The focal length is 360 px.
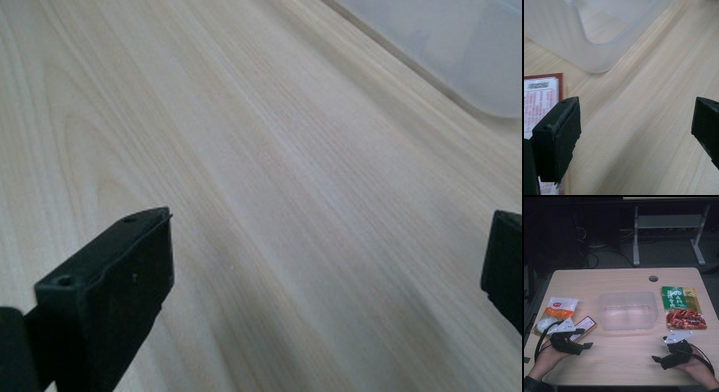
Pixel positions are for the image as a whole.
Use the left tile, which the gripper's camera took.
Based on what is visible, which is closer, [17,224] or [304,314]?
[304,314]

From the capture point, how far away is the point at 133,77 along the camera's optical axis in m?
0.178

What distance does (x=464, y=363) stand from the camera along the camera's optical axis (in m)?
0.104

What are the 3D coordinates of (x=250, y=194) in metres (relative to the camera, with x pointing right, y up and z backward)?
(-0.004, 0.000, -0.140)

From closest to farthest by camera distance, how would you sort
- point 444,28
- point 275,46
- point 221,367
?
point 221,367 → point 444,28 → point 275,46

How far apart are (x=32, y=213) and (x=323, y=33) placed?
158 mm

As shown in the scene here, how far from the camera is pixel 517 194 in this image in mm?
129

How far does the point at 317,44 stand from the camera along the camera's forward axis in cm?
18.0

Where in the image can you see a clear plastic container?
(509, 56)

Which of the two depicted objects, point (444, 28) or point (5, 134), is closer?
point (444, 28)

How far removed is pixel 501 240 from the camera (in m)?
0.079

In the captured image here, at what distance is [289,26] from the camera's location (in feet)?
0.619

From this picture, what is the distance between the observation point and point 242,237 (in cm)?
13.1

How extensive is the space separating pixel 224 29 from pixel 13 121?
0.109 metres

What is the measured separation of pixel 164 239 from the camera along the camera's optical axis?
0.085 meters

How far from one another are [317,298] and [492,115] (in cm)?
10.8

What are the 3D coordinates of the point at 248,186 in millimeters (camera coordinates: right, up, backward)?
(-5, 4, -142)

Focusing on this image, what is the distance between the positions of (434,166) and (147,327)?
0.120 meters
